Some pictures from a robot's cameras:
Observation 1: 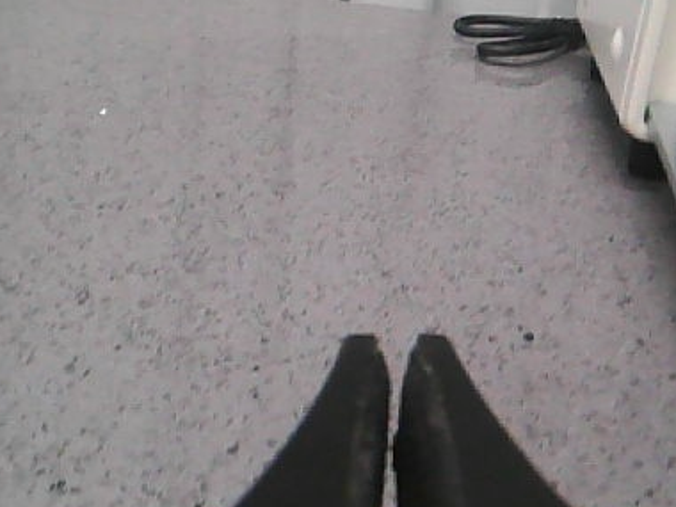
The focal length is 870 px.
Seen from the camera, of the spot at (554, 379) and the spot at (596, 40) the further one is the spot at (596, 40).
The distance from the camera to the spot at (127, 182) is 36.7 centimetres.
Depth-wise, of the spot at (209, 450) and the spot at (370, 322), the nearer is the spot at (209, 450).
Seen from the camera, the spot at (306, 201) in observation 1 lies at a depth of 36.0 centimetres.
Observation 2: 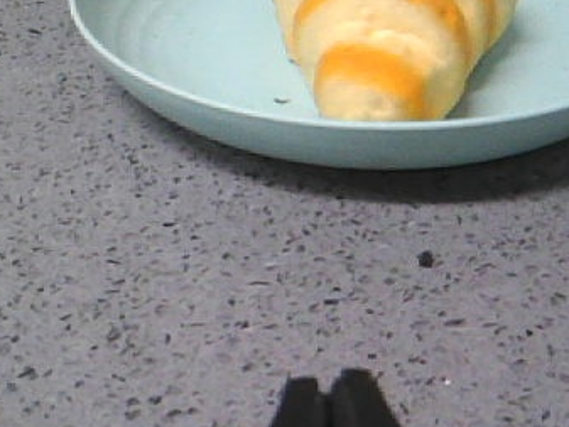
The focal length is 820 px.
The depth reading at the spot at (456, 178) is 22.8 centimetres.
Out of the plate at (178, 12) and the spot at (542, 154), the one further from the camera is the plate at (178, 12).
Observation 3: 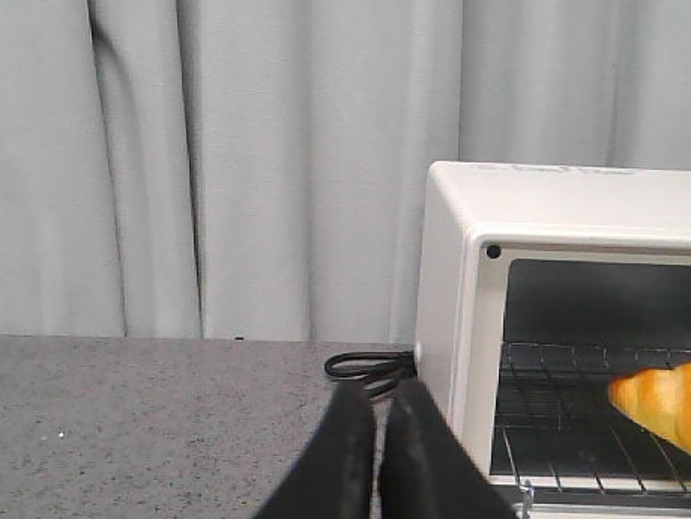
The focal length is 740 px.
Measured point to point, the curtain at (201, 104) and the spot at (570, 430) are 41.6 centimetres apart.
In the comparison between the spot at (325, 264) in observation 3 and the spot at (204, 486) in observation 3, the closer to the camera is the spot at (204, 486) in observation 3.
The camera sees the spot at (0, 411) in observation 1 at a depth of 24.7 centimetres.
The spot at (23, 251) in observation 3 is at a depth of 72.6 centimetres.
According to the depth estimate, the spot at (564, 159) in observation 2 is 23.3 centimetres from the camera.
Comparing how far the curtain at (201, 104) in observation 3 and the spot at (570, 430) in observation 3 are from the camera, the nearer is the spot at (570, 430) in observation 3.
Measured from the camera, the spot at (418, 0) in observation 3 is 64.2 centimetres away.
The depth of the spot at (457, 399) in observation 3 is 42.3 centimetres.
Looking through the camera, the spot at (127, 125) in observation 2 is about 25.4 centimetres away.
